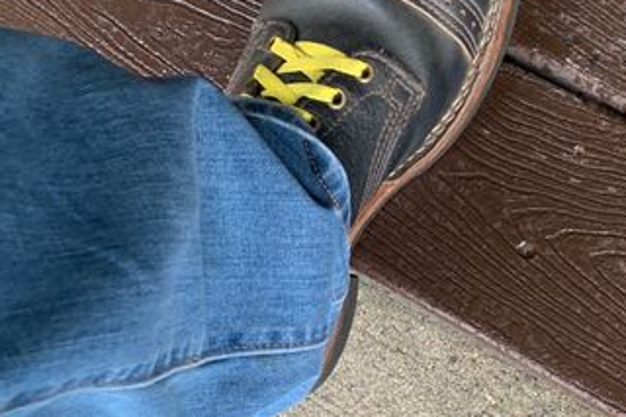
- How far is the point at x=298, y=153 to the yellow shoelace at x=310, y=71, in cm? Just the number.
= 6.2
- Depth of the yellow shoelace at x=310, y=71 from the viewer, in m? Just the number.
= 0.733
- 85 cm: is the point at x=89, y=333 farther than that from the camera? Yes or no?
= No
